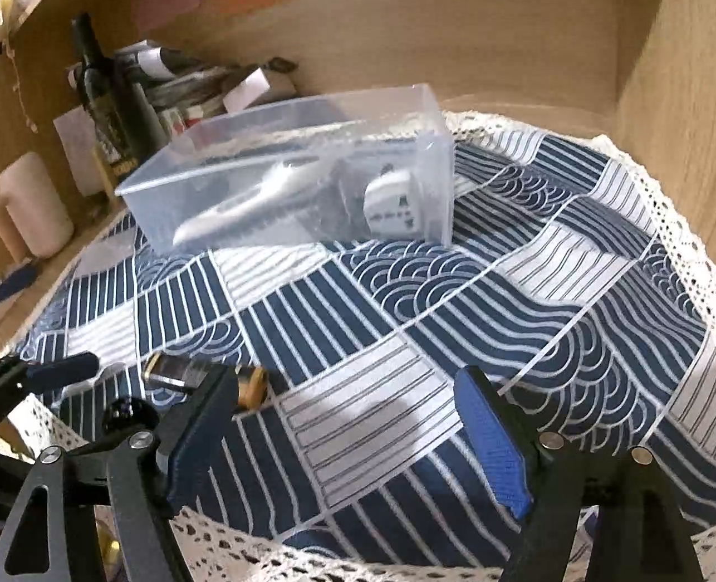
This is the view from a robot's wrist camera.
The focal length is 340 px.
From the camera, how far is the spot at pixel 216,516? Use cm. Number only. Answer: 11.5
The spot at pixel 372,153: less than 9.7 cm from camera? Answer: no
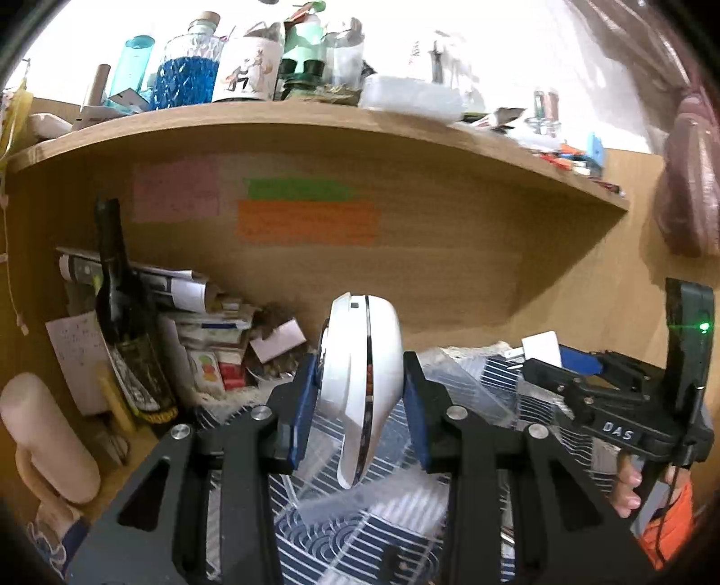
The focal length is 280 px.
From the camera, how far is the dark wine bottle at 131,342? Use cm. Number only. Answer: 19.0
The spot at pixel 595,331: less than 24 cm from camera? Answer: no
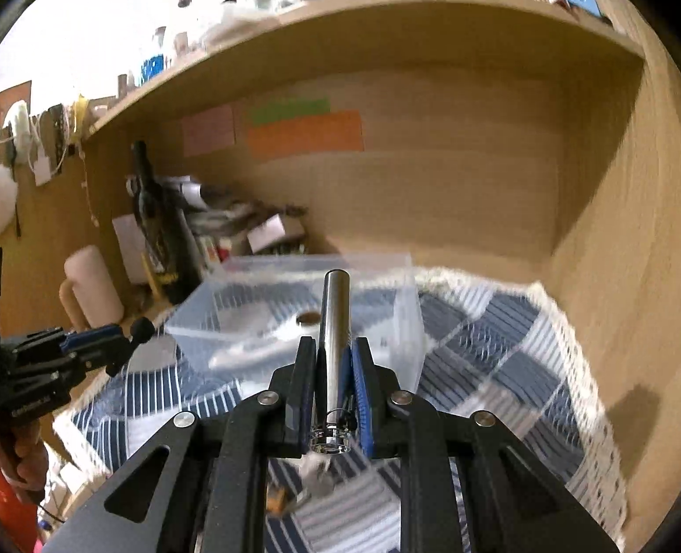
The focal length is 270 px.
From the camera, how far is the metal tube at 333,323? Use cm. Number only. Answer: 12.2
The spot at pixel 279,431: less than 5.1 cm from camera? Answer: no
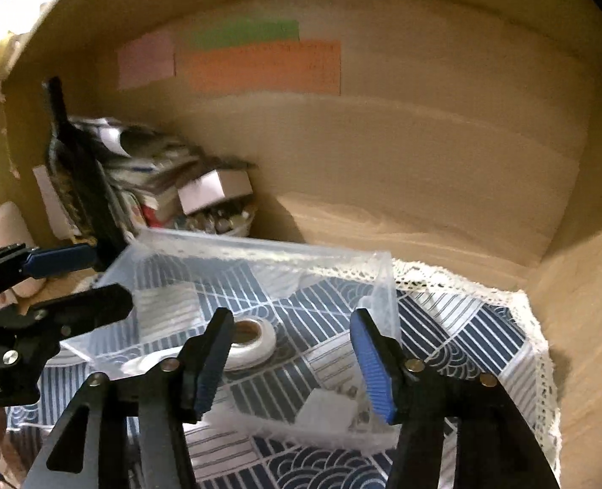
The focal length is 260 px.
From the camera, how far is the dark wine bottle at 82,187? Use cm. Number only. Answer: 23.8
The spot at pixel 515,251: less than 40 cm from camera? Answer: yes
